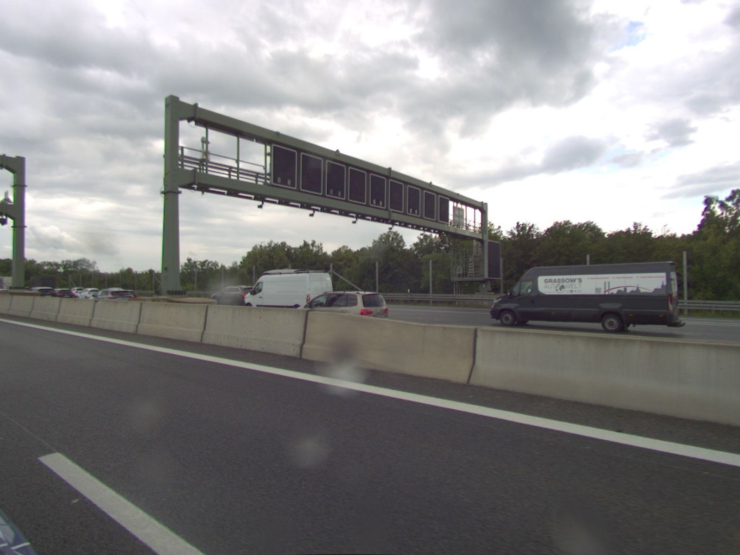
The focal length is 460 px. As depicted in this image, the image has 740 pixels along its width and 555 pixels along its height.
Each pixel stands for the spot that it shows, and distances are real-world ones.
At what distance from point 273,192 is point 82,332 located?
32.0 feet

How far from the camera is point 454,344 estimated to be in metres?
6.99

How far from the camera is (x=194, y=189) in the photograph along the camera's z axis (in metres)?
19.4

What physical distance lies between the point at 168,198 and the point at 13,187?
2066cm

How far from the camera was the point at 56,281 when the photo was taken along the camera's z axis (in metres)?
73.1

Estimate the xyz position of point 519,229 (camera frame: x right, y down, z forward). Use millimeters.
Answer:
(21832, -6907, 68699)

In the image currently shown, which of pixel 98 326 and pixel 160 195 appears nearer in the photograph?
pixel 98 326

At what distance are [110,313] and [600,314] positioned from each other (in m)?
17.7

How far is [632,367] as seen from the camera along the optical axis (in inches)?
217

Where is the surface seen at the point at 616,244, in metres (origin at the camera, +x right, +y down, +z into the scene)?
(32.56, -4.28, 62.74)

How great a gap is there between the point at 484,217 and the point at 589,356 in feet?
111

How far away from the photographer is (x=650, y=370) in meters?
5.37

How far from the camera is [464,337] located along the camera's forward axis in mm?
6864

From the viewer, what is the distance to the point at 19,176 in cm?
2933

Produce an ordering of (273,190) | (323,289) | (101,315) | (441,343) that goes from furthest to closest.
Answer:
1. (323,289)
2. (273,190)
3. (101,315)
4. (441,343)

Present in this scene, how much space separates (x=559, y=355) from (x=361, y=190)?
67.4ft

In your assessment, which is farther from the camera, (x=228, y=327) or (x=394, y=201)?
(x=394, y=201)

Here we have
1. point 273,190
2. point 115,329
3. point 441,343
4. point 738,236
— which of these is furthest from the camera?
point 738,236

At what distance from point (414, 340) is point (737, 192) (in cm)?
7126

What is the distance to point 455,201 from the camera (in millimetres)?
34694

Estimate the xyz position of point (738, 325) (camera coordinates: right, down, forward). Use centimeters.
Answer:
(1651, 209, 2149)

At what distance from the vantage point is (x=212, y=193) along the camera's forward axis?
65.9ft
